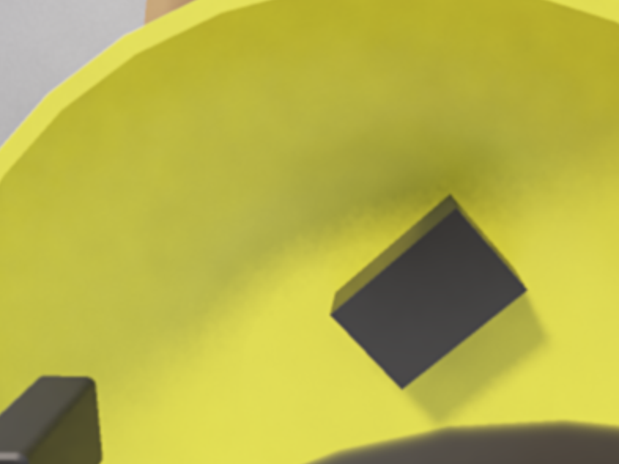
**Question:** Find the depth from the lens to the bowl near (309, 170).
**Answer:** Approximately 15 centimeters.

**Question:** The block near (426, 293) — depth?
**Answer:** Approximately 14 centimeters.

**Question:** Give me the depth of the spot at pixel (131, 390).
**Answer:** Approximately 16 centimeters.

